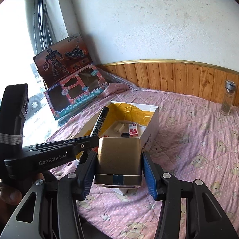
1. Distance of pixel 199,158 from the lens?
Around 306 millimetres.
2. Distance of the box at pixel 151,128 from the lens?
Around 356 millimetres.
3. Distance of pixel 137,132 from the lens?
Around 467 millimetres.
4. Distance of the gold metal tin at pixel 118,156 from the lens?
Around 108 millimetres.
